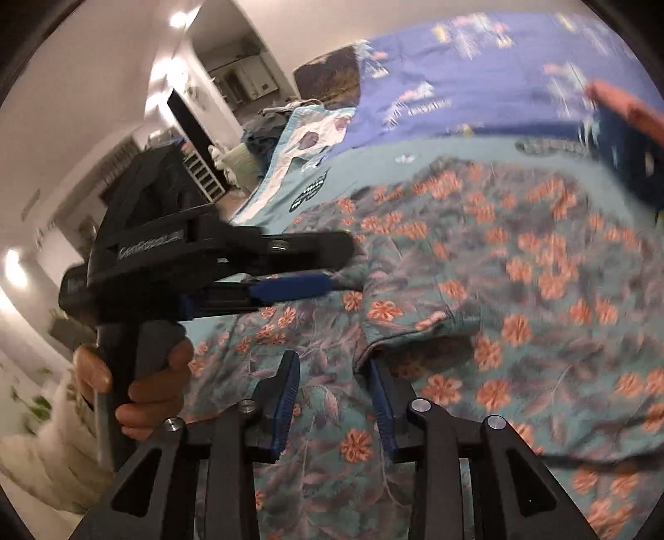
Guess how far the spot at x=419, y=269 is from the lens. Depth: 0.177 m.
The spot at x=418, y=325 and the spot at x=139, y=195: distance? Roughly 0.164 m.
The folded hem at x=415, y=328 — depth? Around 0.121 m.
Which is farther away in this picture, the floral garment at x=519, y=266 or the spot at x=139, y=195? The floral garment at x=519, y=266 is further.
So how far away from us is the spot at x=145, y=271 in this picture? The spot at x=145, y=271 sits about 0.077 m away.
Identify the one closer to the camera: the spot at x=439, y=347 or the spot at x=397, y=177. Closer: the spot at x=439, y=347
